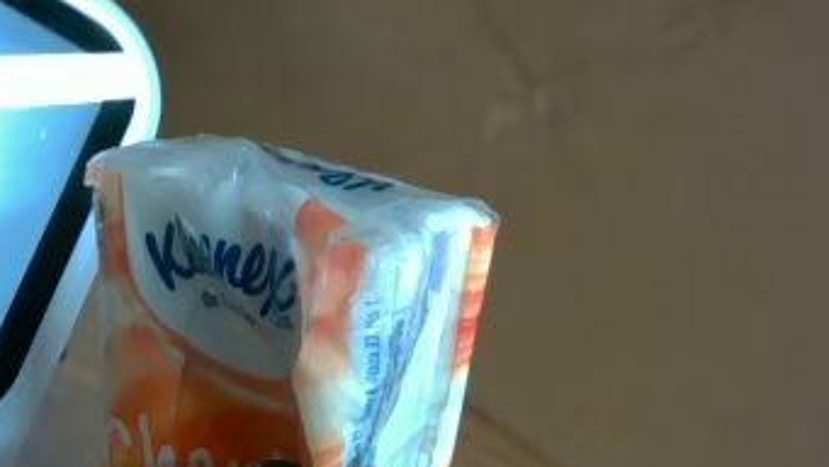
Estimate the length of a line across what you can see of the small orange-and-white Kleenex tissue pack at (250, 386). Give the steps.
Actual size ≈ 4.9 cm
Edges: (109, 389), (466, 382)
Size in pixels = √((466 − 109)² + (389 − 382)²) = 357 px
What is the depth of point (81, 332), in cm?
23.5
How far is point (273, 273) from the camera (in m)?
0.091
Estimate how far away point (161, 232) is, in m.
0.100
